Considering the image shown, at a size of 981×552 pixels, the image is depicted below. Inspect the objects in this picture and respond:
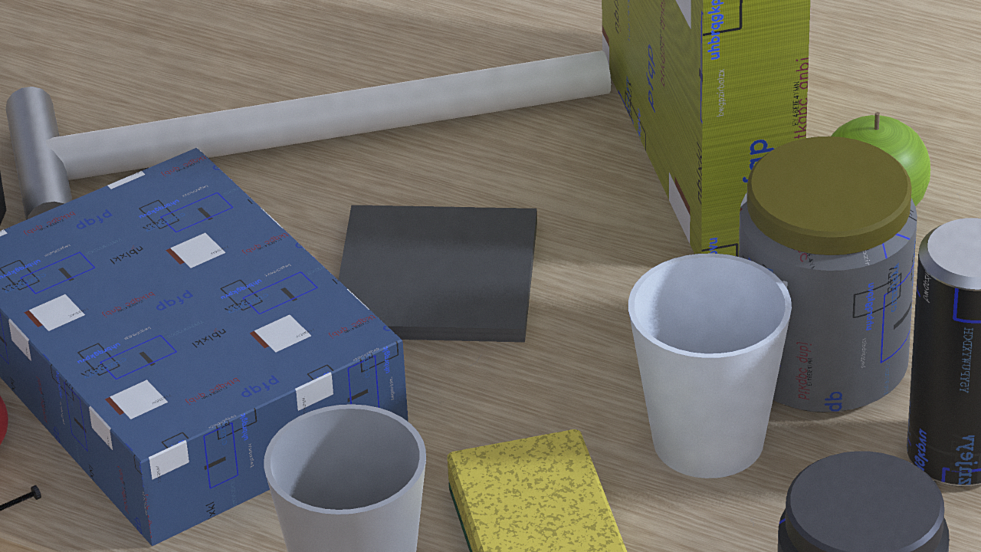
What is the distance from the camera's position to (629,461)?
165.3 centimetres

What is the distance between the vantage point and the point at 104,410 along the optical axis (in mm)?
1610

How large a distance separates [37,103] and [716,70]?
0.412 meters

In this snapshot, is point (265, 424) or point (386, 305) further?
point (386, 305)

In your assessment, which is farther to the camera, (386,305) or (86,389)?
(386,305)

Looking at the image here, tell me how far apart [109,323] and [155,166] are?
13.1 cm

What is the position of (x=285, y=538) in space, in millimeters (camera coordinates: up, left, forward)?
(-123, 96, 1541)

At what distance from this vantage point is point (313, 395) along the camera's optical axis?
162.7cm

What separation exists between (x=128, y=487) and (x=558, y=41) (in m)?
0.460

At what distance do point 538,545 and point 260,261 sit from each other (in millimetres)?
232

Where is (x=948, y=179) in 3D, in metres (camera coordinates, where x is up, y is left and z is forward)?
(0.054, -0.254, 1.822)

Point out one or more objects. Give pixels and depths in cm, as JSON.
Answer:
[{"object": "tile", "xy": [442, 270], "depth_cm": 176.1}, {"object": "hammer", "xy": [278, 121], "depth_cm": 184.9}]

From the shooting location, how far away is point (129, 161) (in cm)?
183.9

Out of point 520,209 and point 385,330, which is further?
point 520,209

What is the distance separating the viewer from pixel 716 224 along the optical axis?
1751 mm

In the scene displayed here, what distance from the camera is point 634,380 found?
170.0cm

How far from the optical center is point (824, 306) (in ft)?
5.326

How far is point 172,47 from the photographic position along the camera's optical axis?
6.383ft
